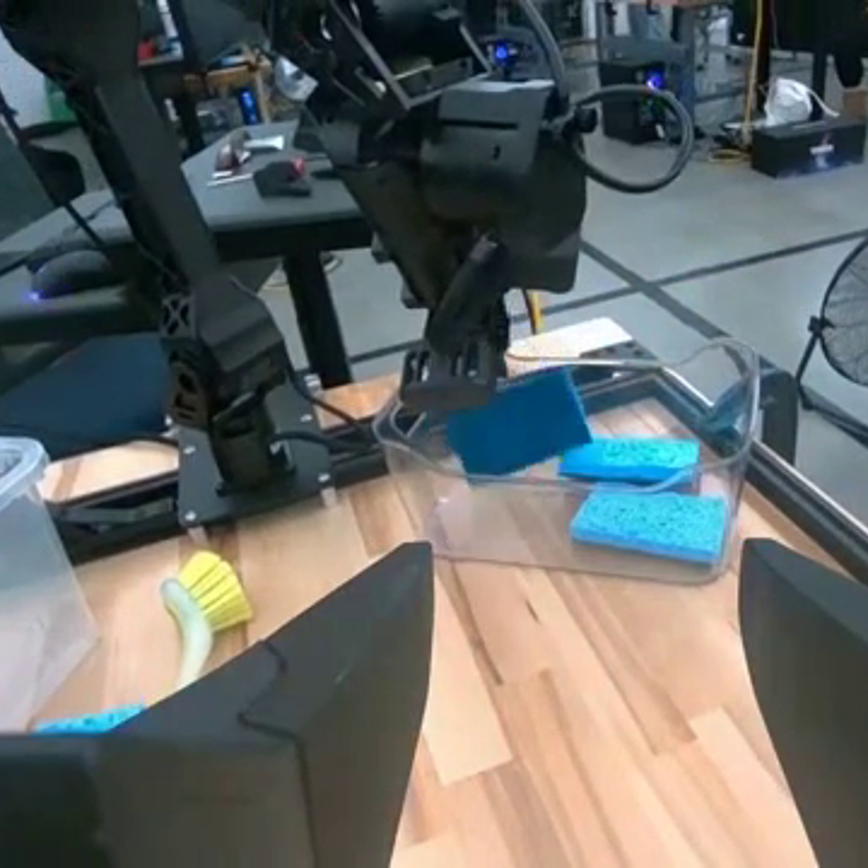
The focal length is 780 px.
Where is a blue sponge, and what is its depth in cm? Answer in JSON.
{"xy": [673, 526], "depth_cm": 53.7}
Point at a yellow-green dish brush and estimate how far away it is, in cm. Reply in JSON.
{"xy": [201, 594], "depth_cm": 52.8}
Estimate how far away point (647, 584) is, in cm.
53.0
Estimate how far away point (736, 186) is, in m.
4.020
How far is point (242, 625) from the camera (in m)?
0.538
